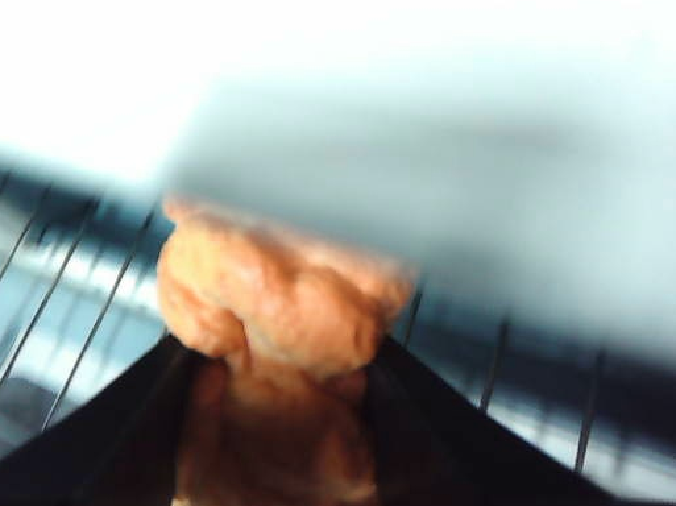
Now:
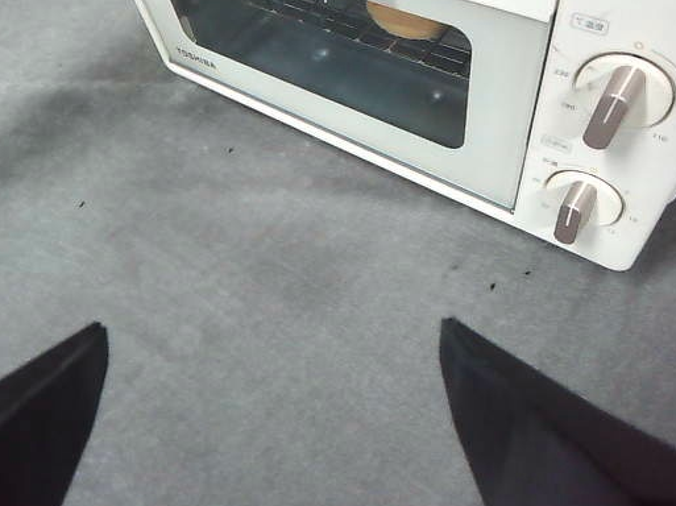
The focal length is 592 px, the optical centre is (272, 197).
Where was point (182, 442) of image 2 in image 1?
out of view
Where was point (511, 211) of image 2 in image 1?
out of view
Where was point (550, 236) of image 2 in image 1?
out of view
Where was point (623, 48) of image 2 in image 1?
out of view
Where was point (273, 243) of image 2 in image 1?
out of view
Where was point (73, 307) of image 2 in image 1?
out of view
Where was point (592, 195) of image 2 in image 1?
out of view
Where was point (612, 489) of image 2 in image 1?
on the gripper
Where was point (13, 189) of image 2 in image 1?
out of view
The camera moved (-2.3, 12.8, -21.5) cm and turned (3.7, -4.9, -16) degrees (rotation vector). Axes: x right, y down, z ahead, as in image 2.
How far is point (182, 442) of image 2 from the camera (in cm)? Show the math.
In image 1: out of view, so can't triangulate
Estimated depth ≈ 35.1 cm
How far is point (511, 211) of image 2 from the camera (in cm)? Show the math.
In image 1: out of view, so can't triangulate
Estimated depth ≈ 34.8 cm
